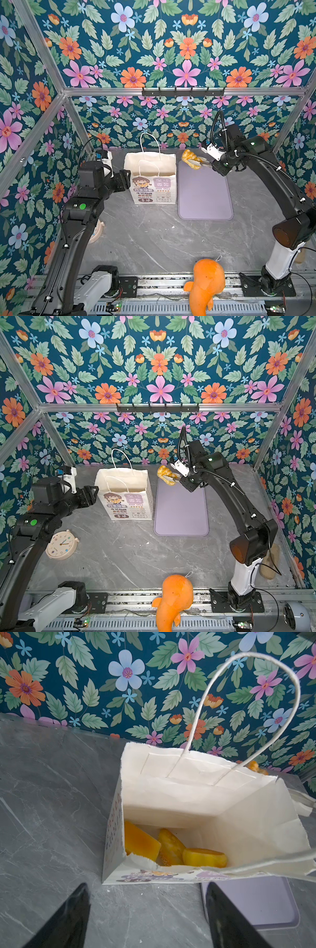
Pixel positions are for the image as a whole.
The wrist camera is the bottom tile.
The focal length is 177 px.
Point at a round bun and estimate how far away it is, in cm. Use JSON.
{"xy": [204, 858], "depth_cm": 31.2}
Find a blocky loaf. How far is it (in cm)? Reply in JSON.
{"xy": [141, 843], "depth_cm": 34.0}
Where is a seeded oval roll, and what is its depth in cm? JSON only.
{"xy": [170, 846], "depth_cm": 37.8}
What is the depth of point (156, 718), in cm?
54.5
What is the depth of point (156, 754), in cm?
20.2
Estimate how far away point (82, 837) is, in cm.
39.0
